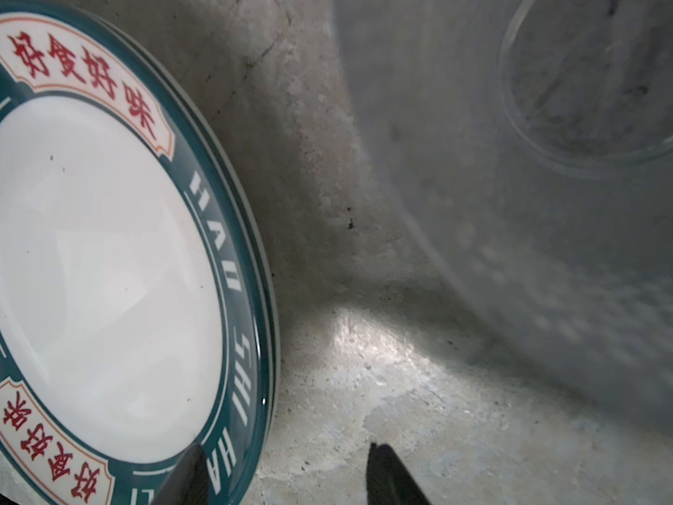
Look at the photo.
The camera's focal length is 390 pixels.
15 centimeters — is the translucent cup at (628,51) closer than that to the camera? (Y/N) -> Y
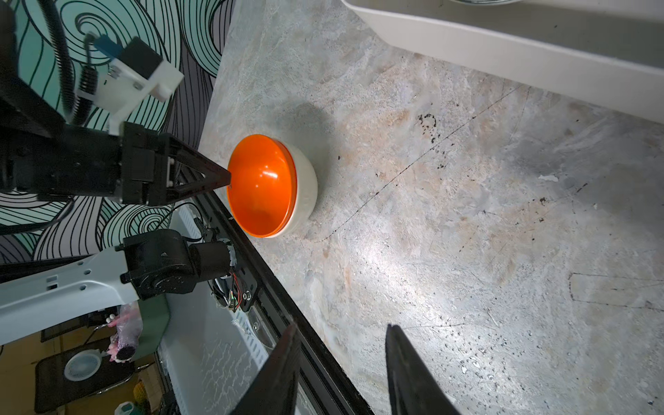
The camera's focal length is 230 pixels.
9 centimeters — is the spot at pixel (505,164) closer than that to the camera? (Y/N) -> N
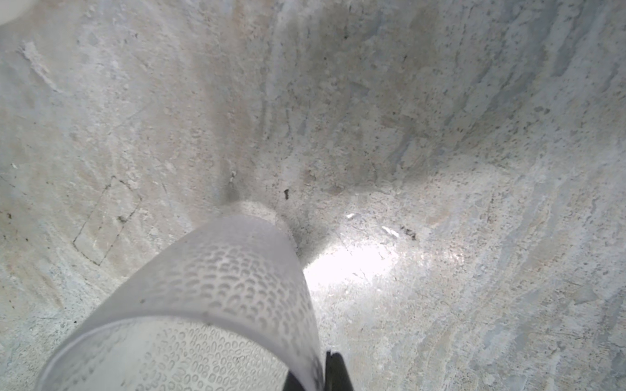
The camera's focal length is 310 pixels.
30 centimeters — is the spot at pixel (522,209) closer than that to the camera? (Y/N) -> Y
